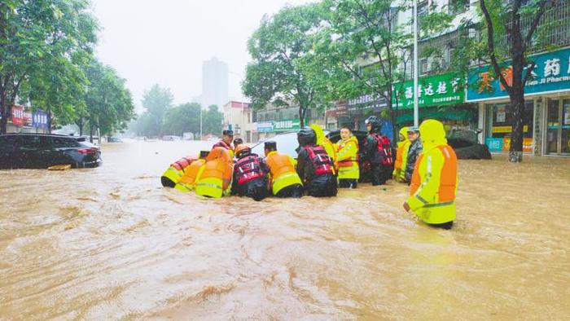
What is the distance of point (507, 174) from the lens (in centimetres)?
949

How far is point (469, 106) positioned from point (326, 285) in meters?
18.3

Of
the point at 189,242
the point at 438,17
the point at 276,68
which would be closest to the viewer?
the point at 189,242

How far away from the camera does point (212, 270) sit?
9.62 feet

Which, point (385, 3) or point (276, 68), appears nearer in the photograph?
point (385, 3)

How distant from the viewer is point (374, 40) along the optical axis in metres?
16.0

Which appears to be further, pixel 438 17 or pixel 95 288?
pixel 438 17

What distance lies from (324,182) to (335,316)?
4065mm

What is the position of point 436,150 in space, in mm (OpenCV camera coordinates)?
(1712, -115, 4141)

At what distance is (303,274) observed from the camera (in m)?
2.90

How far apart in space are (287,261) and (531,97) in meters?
16.3

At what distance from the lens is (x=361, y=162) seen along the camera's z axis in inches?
327

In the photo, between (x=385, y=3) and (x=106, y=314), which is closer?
(x=106, y=314)

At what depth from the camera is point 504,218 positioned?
4969 mm

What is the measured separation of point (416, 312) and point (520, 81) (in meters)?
12.2

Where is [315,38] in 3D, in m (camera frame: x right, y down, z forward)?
(1.37, -5.45, 16.36)

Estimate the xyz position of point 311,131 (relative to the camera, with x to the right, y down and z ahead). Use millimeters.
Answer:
(458, -500, 6320)

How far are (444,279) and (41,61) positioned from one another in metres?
15.0

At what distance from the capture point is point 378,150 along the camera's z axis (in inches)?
312

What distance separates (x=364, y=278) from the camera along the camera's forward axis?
2.84m

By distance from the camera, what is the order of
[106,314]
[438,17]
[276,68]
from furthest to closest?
[276,68] > [438,17] > [106,314]

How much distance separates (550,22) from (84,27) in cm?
1965

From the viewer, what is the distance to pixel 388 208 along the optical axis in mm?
5656
